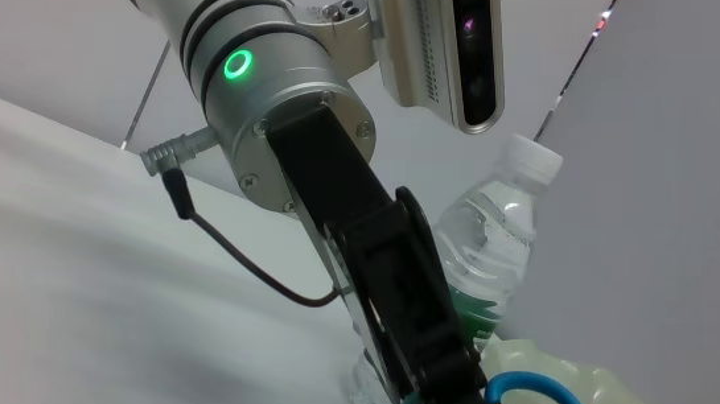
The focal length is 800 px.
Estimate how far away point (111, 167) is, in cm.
69.4
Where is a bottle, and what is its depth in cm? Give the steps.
Pixel: (482, 234)
Edges: (445, 212), (527, 257)
Span in pixels = √((527 − 445)² + (257 − 212)²) = 94 px
Actual span ≈ 5.1 cm
Distance = focal length × actual span ÷ span in pixels = 800 × 5.1 ÷ 94 = 43.4 cm
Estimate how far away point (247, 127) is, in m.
0.284
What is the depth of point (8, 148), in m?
0.598
